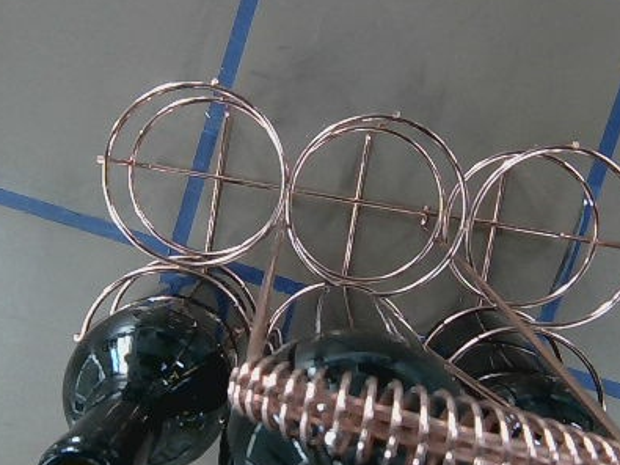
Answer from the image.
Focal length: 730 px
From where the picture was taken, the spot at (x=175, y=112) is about 451 mm away.
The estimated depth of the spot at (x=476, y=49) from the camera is 447 mm.
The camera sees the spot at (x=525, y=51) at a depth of 447 mm.
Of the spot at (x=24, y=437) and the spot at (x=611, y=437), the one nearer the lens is the spot at (x=611, y=437).
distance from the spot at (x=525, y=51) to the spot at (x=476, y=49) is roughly 30 mm
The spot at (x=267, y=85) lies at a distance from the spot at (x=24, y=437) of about 274 mm.
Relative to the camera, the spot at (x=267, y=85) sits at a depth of 449 mm.
